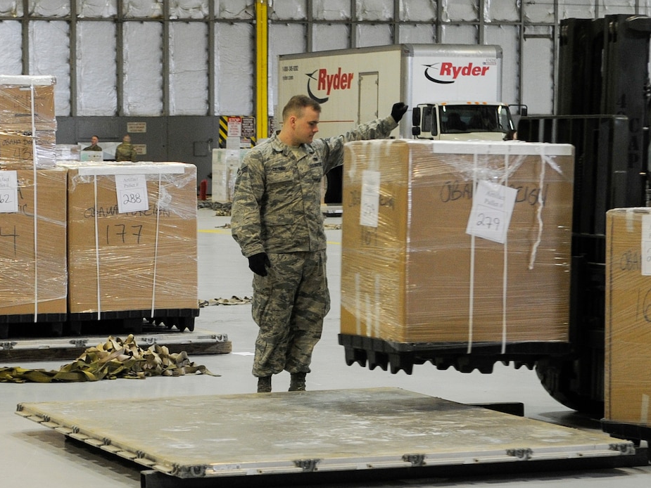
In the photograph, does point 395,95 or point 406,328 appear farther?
point 395,95

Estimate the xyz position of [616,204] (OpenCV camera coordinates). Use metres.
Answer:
(1.27, -0.18, 6.52)

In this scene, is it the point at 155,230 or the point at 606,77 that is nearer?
the point at 606,77

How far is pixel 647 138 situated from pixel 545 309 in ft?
3.05

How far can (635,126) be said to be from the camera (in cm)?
656

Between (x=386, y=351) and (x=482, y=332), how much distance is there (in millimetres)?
414

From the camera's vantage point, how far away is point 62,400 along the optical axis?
294 inches

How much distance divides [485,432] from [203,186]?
90.6ft

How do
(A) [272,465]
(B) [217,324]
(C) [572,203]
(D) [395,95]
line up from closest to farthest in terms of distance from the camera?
(A) [272,465] < (C) [572,203] < (B) [217,324] < (D) [395,95]

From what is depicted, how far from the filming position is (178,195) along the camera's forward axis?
9.36 m

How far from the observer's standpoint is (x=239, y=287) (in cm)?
1386

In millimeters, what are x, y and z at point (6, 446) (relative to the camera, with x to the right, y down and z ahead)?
(-1365, 869, 6127)

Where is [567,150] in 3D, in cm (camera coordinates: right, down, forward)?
(103, -40, 634)

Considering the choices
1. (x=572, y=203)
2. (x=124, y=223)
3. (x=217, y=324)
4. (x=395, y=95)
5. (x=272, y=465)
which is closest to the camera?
(x=272, y=465)

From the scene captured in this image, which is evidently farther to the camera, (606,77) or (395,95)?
(395,95)

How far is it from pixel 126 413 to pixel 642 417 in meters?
2.13

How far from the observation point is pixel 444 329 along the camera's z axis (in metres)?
6.15

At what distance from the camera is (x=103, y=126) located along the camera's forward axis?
31856mm

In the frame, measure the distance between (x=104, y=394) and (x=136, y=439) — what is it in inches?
86.0

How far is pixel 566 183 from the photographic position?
6.36 m

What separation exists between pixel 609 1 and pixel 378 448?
1216 inches

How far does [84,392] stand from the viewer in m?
7.73

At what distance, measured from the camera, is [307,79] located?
2811 centimetres
